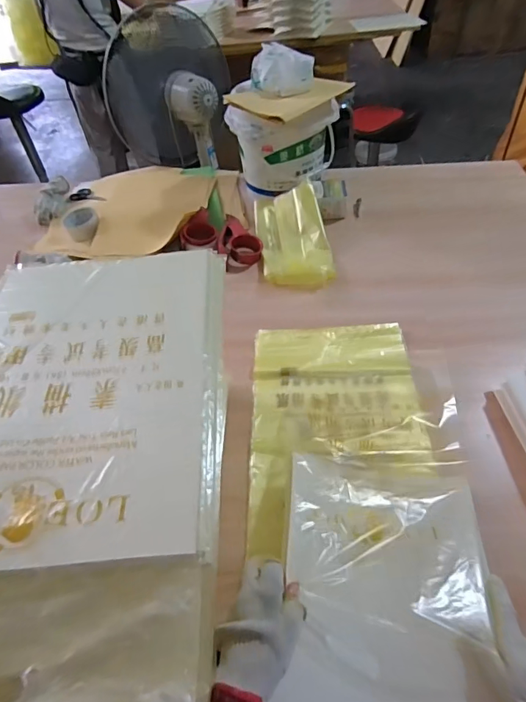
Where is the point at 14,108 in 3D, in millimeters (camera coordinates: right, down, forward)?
(-1225, -1194, 2148)

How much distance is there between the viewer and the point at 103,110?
7.359 feet

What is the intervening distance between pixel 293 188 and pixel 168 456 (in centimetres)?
90.2

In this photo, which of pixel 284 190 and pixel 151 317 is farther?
pixel 284 190

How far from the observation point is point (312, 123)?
1071 mm

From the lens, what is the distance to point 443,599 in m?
0.485

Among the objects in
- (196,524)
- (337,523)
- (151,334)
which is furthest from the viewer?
(337,523)

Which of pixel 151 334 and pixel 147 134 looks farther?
pixel 147 134

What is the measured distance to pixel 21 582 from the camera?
312 mm

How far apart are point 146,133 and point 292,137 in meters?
1.512

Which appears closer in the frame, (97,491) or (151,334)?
(97,491)

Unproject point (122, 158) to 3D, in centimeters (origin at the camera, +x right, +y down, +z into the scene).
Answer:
(-81.7, -111.8, 252.8)

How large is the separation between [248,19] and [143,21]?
0.602 metres

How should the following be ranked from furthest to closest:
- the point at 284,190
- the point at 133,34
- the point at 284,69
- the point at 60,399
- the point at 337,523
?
the point at 133,34 > the point at 284,190 > the point at 284,69 > the point at 337,523 > the point at 60,399

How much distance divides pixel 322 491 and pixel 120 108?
225.5 cm

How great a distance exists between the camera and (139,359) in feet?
1.475

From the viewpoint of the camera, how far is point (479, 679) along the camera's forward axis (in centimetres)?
44.3

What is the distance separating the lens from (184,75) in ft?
4.080

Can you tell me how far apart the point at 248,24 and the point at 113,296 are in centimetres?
243.6

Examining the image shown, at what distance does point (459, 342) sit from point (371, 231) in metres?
0.348

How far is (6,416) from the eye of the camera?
1.341ft

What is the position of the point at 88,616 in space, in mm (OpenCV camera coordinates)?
(-121, 184, 302)

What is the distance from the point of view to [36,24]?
2.143m
